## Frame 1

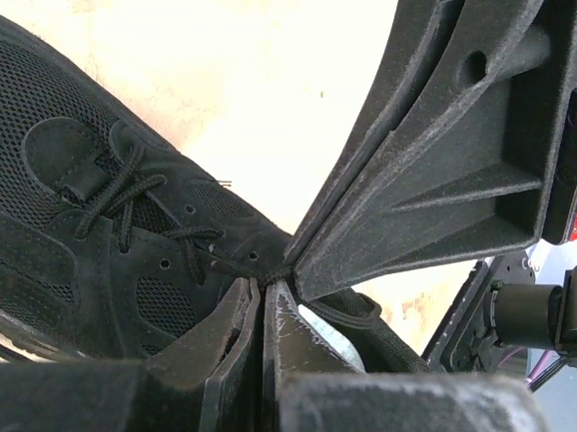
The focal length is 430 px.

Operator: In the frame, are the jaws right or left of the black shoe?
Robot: right
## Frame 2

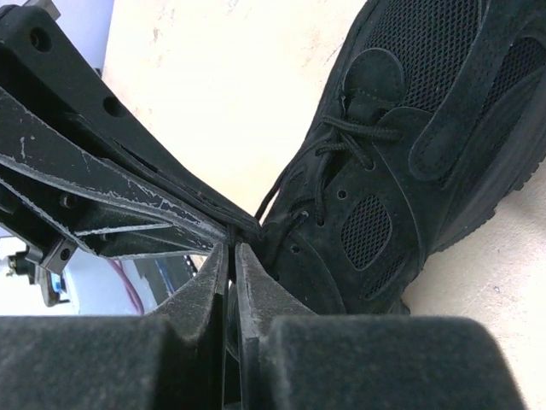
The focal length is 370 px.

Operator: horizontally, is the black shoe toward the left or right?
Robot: right
